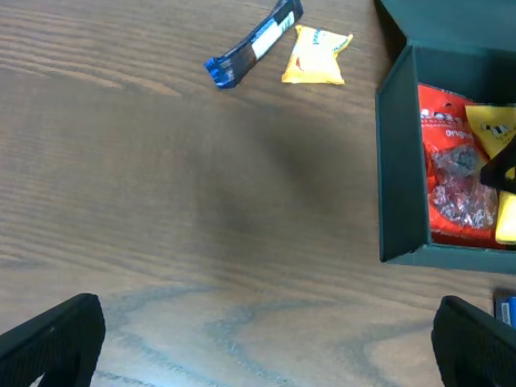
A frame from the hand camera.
Is a 50 cm forward movement of the gripper going to undershoot the yellow bag at (313, 69) with the fingertips? Answer yes or no.
No

Should the red bag at (461, 199) go left or right if it is to be horizontally centred in this photo?
Left

Is the gripper located left or right of the dark blue snack packet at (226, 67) in the camera view?
Right

Left or right: which way does the yellow bag at (313, 69) travel to reach the red bag at (461, 199) in this shot?
Right

To get to the red bag at (461, 199), what vertical direction in the photo does the yellow bag at (313, 69) need to move in?
Down

The dark blue snack packet won't move. To reach it, does the red bag at (461, 199) go up or down in the image?
Up

